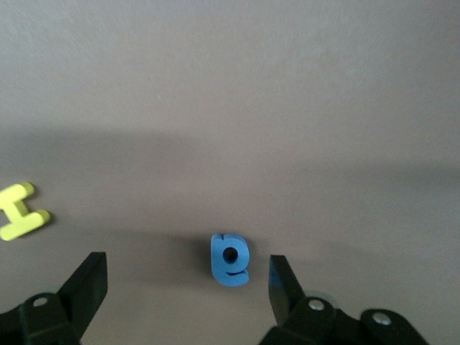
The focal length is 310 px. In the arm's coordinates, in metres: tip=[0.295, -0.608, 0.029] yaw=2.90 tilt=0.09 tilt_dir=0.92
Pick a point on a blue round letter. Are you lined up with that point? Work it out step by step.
Blue round letter: at (229, 259)
Where the gripper would land: (193, 242)
Offset right in the picture ≈ 0.023 m
Offset up in the picture ≈ -0.009 m
Picture right, in the arm's axes = (cos(yaw), sin(yaw)) = (cos(2.90), sin(2.90)) = (-0.971, 0.239)
Picture up, in the arm's axes = (-sin(yaw), cos(yaw)) = (-0.239, -0.971)
Move = offset right × picture right + offset up × picture up = 0.023 × (-0.971, 0.239) + (-0.009) × (-0.239, -0.971) = (-0.020, 0.014) m
New position = tip + move = (0.295, -0.608) + (-0.020, 0.014) = (0.275, -0.594) m
Length of the move = √((-0.020)² + 0.014²) = 0.024 m
Lined up (within 0.02 m)? 0.024 ≥ 0.02, so no
